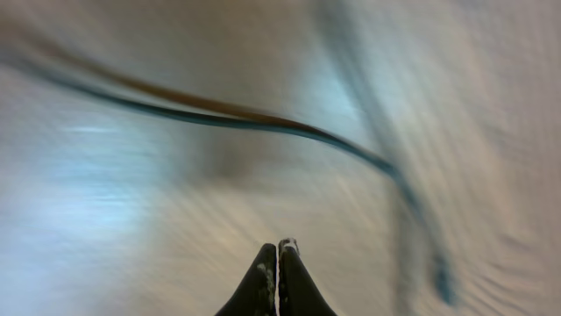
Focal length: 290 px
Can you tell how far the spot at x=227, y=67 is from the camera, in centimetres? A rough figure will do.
Somewhere near 11cm.

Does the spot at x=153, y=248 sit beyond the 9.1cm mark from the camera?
yep

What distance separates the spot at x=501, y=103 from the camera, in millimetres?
Estimated at 127mm.

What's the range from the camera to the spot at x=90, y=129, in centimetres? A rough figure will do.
About 11cm.

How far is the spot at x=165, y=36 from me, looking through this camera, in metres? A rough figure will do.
It's 0.10m away.

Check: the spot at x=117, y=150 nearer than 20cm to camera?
yep

